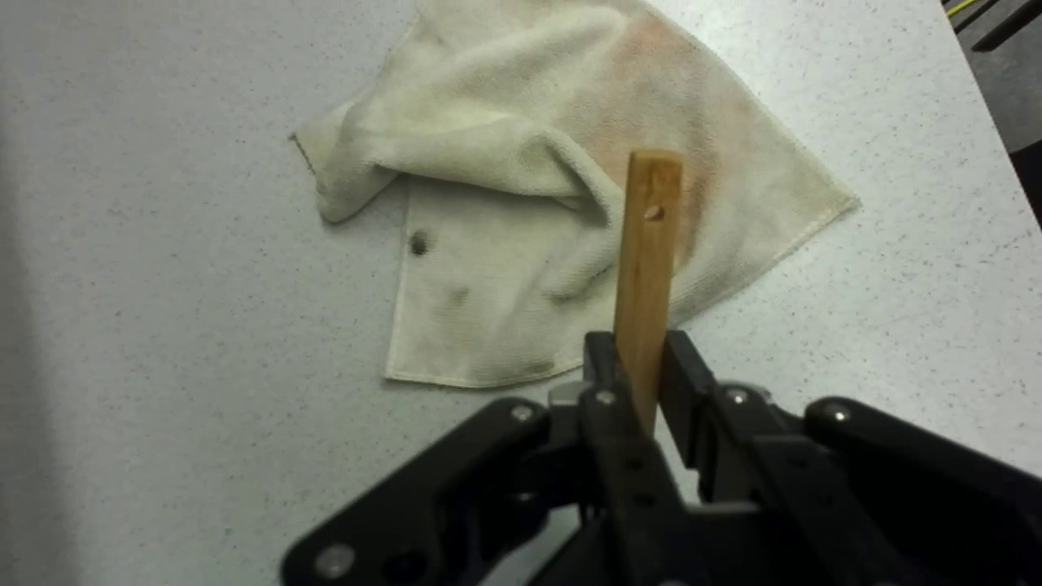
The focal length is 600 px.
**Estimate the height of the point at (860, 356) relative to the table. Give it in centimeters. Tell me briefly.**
It's 0.0 cm up.

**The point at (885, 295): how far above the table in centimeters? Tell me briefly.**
It's 0.0 cm up.

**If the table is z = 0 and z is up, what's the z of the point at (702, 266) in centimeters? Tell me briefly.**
It's 2.1 cm up.

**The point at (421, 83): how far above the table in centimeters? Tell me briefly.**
It's 3.3 cm up.

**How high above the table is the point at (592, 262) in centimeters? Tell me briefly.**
Its height is 2.6 cm.

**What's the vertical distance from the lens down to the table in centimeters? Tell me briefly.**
The camera is at 34.1 cm.

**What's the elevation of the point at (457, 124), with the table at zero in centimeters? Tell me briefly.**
Its height is 2.6 cm.

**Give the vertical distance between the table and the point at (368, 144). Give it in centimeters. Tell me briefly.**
Its height is 5.2 cm.

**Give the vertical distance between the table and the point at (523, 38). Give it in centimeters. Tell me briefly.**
Its height is 1.6 cm.

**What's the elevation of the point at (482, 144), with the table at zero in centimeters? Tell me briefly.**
It's 4.1 cm up.

